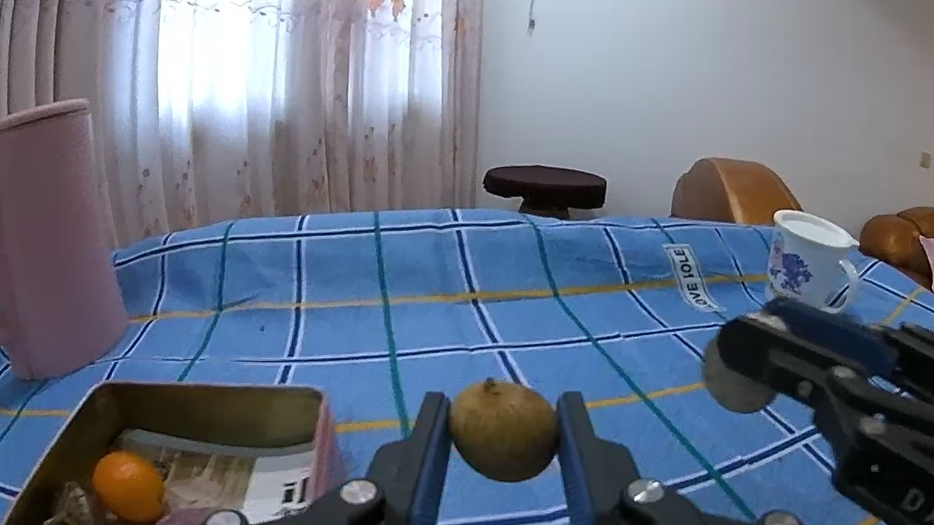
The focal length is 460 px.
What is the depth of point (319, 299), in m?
0.374
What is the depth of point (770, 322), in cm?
13.4
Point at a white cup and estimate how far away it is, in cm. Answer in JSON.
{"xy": [806, 264], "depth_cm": 39.1}
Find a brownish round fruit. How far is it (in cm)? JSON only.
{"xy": [501, 425], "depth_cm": 10.5}
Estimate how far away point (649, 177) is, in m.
2.399
